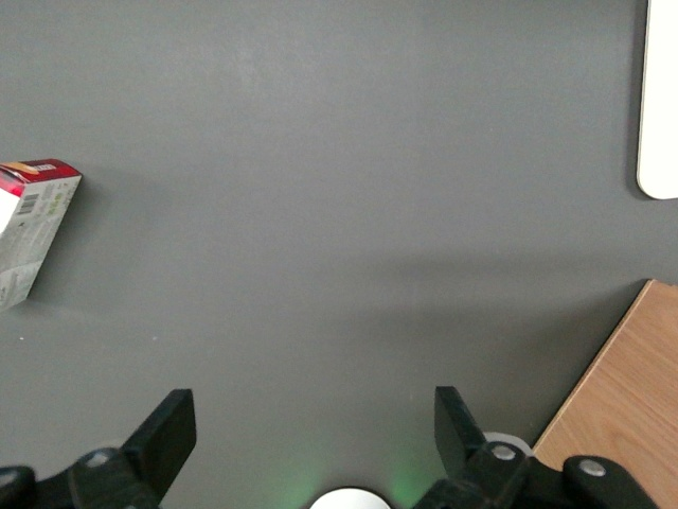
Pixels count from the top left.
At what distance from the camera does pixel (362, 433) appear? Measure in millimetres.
631
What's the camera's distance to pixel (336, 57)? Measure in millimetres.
493
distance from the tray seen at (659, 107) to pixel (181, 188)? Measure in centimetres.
60.4
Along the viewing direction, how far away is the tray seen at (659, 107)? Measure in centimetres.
49.5
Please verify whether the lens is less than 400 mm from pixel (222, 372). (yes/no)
no
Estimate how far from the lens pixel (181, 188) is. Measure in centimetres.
54.1
